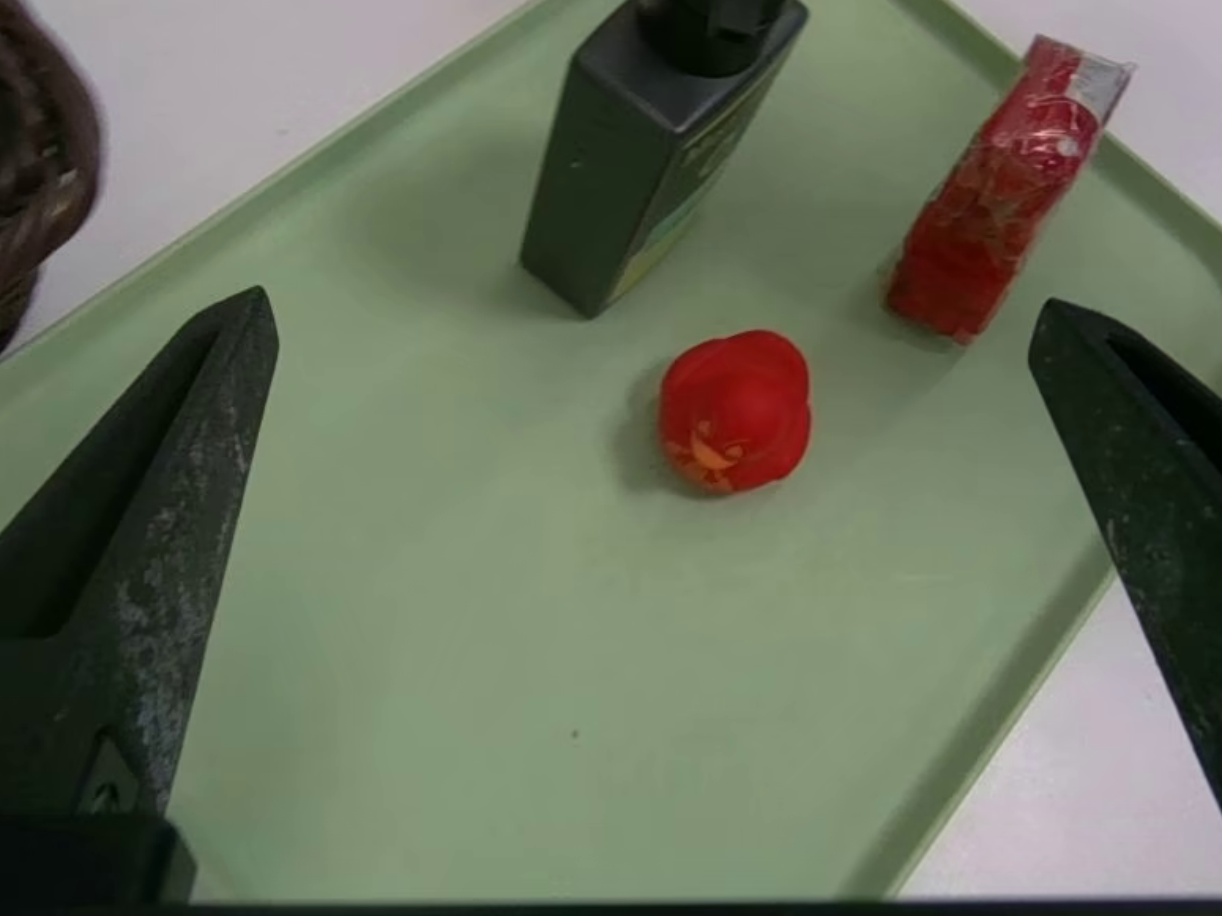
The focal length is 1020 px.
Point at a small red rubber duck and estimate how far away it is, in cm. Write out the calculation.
Position in the image: (738, 382)
Edges: (719, 339), (752, 487)
Span in pixels = sqrt((752 - 719)**2 + (487 - 339)**2) = 152 px
Actual span ~ 4.4 cm
Depth = focal length * actual span / span in pixels = 1020 * 4.4 / 152 = 29.5 cm
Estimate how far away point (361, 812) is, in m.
0.26
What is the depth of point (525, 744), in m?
0.27
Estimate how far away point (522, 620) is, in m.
0.28
